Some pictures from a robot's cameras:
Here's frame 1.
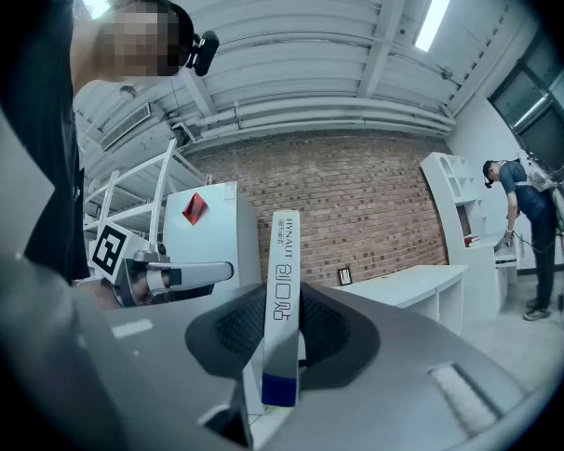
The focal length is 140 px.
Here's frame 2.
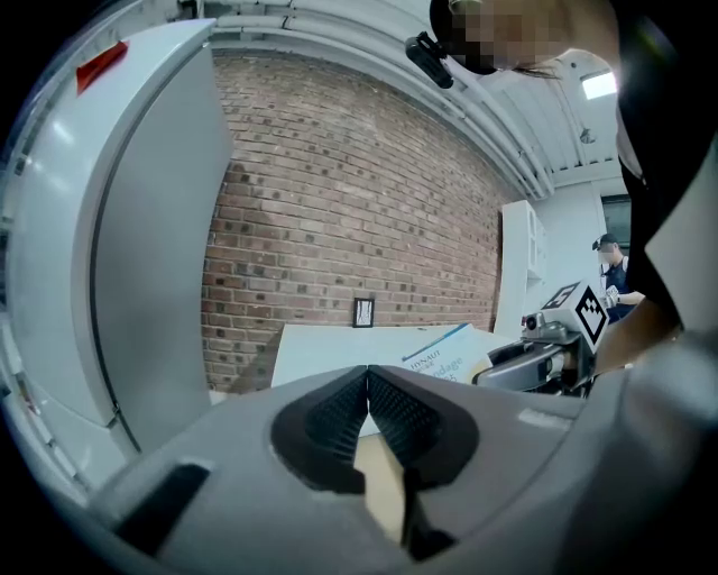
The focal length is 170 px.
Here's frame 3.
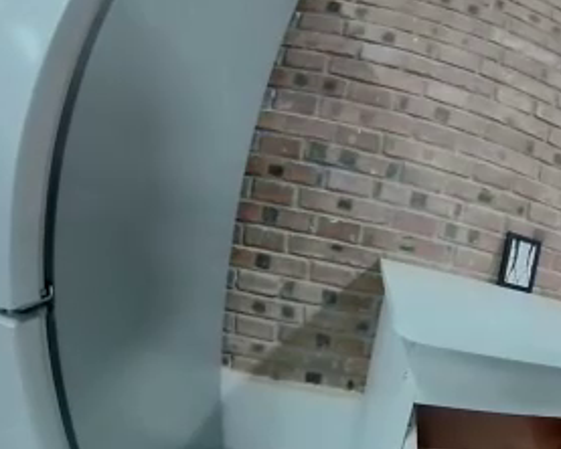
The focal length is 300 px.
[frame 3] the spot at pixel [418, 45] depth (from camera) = 0.76 m
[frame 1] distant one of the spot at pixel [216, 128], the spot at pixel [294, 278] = the spot at pixel [216, 128]
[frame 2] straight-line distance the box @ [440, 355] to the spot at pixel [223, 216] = 0.90 m
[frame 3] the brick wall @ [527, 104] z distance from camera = 0.67 m
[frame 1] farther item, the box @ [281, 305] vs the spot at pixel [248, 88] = the spot at pixel [248, 88]
